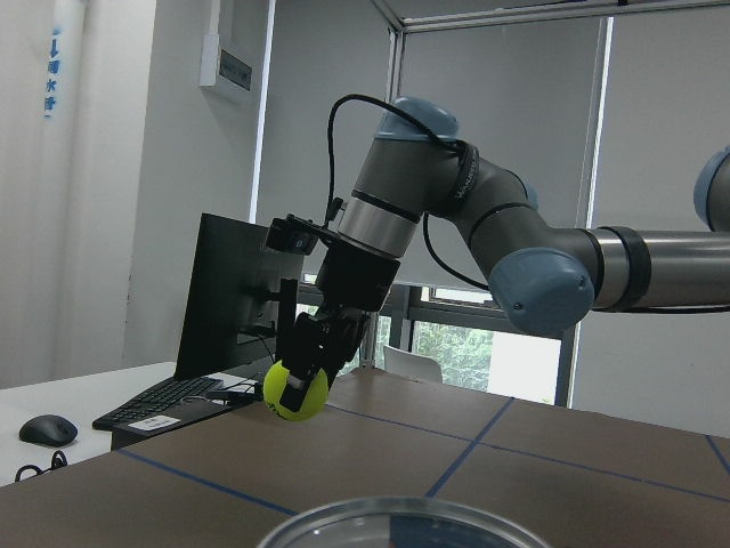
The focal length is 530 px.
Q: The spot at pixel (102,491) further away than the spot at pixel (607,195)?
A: no
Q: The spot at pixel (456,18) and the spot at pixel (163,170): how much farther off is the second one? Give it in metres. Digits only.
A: 1.00
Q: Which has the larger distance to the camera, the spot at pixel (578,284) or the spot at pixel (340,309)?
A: spot at pixel (340,309)
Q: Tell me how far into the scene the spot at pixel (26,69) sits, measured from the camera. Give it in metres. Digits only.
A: 2.33
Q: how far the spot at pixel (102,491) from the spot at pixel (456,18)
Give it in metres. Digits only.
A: 1.27
